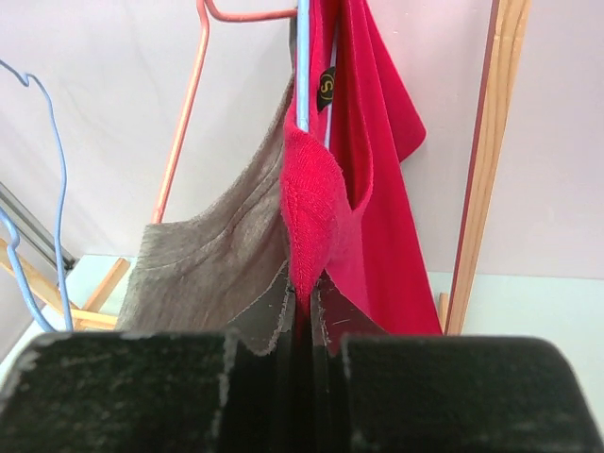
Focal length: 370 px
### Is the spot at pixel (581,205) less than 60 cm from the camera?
yes

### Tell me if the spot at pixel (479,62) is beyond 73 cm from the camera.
no

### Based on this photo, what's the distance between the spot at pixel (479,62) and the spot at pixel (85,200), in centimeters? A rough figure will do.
about 64 cm

